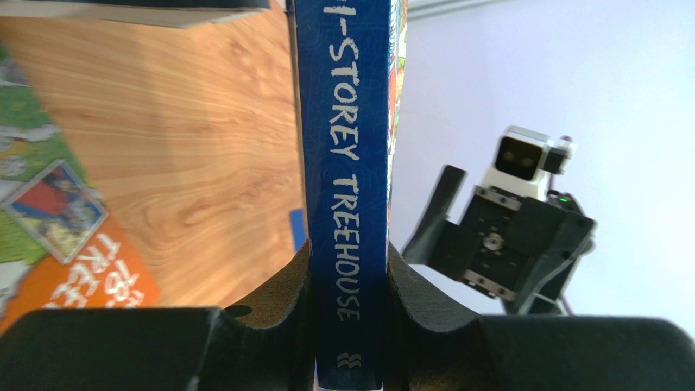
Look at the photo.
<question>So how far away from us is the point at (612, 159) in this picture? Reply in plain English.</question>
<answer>It's roughly 76.8 centimetres from the lens.</answer>
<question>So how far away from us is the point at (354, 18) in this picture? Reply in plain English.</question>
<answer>It's roughly 7.5 centimetres from the lens.</answer>
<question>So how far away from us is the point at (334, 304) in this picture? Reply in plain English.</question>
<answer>It's roughly 10.2 centimetres from the lens.</answer>
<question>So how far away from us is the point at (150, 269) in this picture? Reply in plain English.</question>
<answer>It's roughly 25.8 centimetres from the lens.</answer>
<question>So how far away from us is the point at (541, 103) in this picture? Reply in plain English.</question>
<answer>It's roughly 77.9 centimetres from the lens.</answer>
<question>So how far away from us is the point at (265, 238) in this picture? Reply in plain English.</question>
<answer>It's roughly 46.8 centimetres from the lens.</answer>
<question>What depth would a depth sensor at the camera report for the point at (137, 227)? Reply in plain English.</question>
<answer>It's 25.1 centimetres away.</answer>
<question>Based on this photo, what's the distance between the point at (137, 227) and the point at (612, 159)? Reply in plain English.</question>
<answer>That's roughly 89.8 centimetres.</answer>
